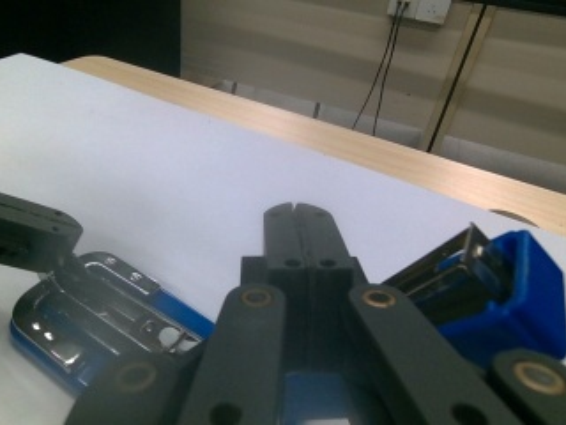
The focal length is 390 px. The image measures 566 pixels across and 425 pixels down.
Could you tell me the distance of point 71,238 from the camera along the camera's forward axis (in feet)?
0.514

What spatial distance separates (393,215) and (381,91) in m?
1.097

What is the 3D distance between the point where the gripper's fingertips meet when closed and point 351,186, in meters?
0.185

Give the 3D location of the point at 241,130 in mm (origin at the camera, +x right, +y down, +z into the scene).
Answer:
(-38, -73, 342)

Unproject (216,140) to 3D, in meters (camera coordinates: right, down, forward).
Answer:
(-0.057, -0.061, 0.323)

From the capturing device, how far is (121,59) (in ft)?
3.227

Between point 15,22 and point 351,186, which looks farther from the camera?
point 15,22

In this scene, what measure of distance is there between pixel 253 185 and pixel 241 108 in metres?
0.178

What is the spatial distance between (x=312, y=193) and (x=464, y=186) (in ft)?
0.506

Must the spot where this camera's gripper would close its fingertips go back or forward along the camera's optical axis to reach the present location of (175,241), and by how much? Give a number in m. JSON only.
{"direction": "forward", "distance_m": 0.114}

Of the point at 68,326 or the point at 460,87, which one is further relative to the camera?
the point at 460,87

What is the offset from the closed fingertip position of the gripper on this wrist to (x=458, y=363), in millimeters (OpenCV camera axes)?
(21, 13, -61)

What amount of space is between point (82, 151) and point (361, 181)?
218mm

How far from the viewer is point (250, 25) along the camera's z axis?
4.519 feet

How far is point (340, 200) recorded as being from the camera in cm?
27.4

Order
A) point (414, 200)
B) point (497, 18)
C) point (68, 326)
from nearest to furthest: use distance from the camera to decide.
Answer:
point (68, 326) → point (414, 200) → point (497, 18)

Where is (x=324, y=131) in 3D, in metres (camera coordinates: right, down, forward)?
(0.043, -0.084, 0.405)

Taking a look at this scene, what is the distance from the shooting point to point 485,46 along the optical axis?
1.180m

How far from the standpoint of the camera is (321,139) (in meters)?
0.390

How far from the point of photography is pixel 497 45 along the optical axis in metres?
1.169

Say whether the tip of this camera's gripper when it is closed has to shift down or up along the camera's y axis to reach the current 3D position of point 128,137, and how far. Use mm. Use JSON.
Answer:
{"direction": "up", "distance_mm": 69}

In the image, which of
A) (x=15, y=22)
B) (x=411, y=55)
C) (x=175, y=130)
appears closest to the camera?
(x=175, y=130)

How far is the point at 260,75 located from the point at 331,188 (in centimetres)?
129.0

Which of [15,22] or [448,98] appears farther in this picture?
[448,98]

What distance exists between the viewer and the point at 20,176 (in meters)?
0.260

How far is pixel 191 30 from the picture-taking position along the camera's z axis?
4.826 feet

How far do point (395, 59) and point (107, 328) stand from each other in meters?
1.326
